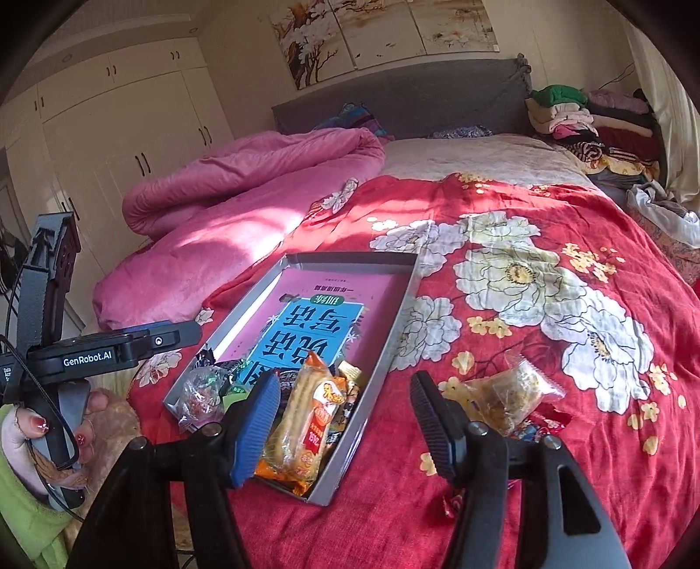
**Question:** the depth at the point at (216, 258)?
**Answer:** Estimated at 45.9 centimeters.

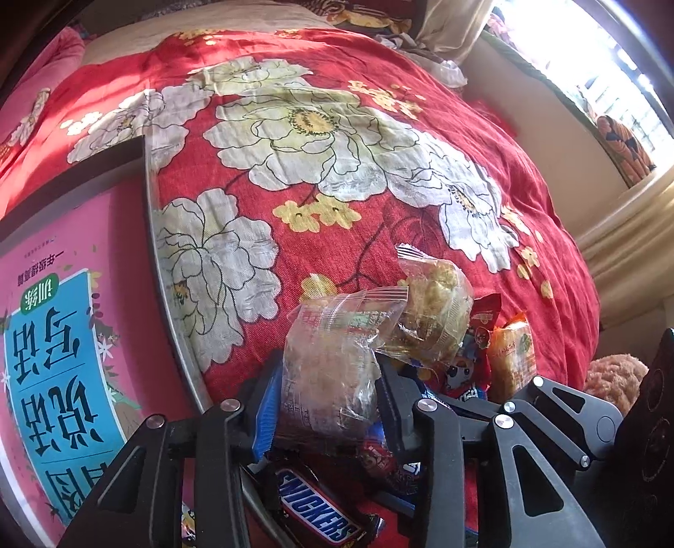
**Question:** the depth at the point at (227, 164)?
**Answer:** Estimated at 15.7 centimeters.

